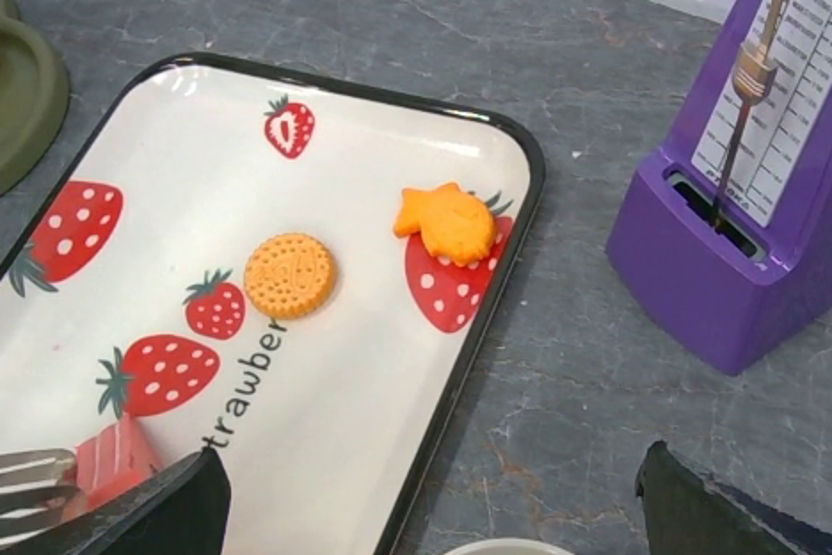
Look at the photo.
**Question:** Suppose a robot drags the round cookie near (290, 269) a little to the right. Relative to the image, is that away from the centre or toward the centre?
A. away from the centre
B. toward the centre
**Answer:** B. toward the centre

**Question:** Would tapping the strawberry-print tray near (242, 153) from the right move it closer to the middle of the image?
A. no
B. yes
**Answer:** A. no

